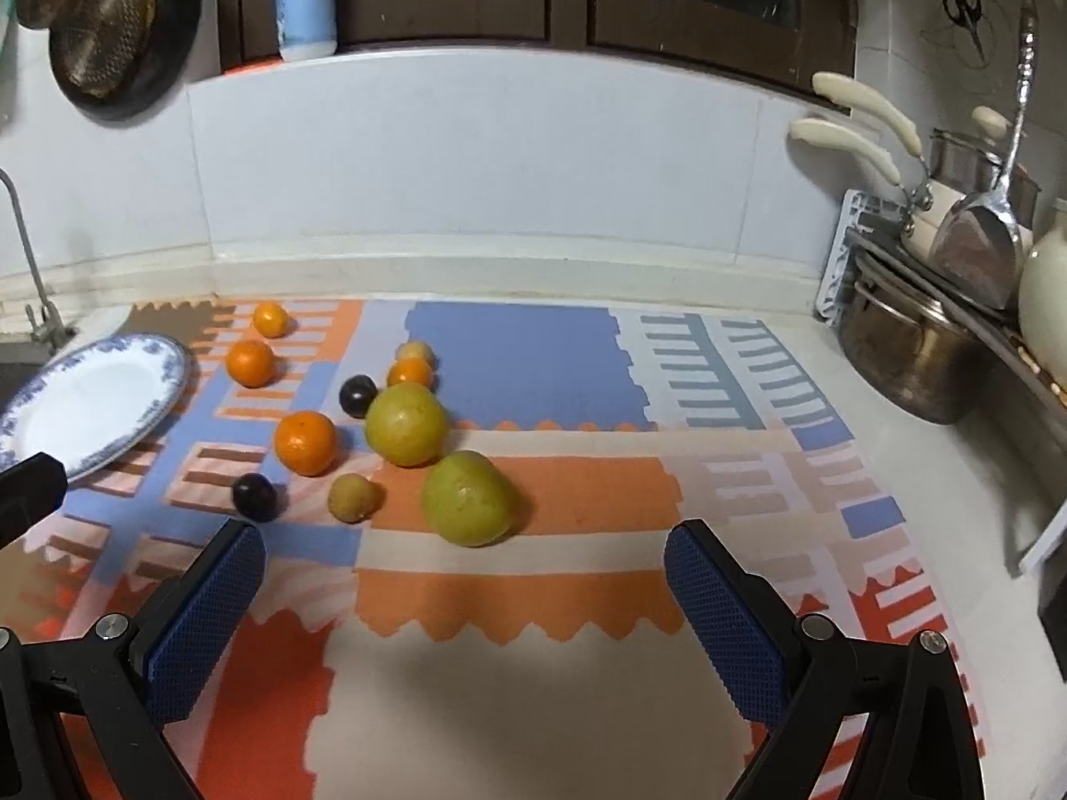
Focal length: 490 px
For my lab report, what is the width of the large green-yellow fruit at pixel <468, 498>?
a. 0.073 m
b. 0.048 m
b.
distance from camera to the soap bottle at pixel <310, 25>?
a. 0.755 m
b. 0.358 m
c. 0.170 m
b.
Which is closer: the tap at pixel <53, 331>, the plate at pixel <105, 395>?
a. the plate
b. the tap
a.
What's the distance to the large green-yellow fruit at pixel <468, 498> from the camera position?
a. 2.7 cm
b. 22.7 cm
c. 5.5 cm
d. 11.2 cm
b.
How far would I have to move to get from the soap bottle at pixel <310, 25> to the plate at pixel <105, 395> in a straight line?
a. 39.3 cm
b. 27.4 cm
a.
